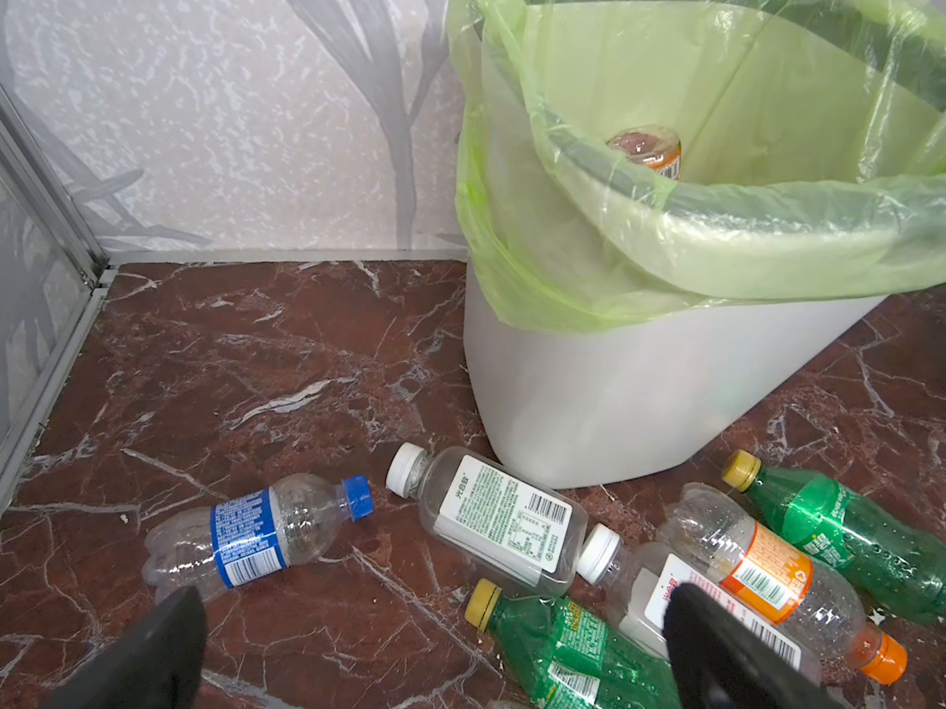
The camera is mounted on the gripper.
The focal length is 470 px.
Q1. gripper to the bin at (637, 396): go left or go right?
1) right 2) left
A1. 1

Q2. How far in the gripper's pointing direction does the bin at (637, 396) lie beyond the fingertips?
1) 17cm 2) 10cm 3) 7cm
A2. 1

